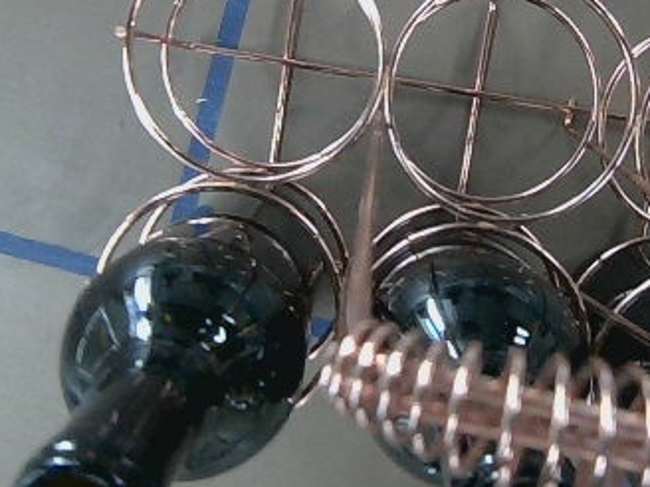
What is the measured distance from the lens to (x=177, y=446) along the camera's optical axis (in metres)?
0.208

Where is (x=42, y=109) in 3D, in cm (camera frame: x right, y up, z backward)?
(-12.6, 6.1, -42.9)

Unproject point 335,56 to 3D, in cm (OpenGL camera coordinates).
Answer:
(0.5, 8.5, -41.2)

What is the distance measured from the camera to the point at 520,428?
11.1 centimetres

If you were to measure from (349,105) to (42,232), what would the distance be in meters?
0.153

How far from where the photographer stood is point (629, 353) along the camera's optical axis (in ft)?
0.986

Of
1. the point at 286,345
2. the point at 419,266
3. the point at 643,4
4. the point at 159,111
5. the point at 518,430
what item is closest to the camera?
the point at 518,430

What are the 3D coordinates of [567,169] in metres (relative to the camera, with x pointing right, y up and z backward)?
(0.098, 0.030, -0.362)

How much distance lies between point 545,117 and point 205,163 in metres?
0.158

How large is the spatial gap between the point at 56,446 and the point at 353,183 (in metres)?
0.248

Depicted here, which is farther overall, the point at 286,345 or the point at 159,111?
the point at 159,111

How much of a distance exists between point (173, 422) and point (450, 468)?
0.109m

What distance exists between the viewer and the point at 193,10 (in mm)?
415

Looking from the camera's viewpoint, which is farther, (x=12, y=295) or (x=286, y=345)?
(x=12, y=295)

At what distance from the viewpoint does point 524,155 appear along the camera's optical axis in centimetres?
41.3

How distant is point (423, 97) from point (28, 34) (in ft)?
0.585

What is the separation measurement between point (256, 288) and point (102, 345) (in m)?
0.045

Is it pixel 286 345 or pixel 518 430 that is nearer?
pixel 518 430

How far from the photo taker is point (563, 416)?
11.0 cm

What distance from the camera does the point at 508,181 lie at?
416 millimetres

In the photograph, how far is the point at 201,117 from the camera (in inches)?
16.66

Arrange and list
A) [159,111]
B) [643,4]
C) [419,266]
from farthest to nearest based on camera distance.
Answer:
[159,111] > [643,4] > [419,266]

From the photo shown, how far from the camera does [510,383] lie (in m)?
0.112
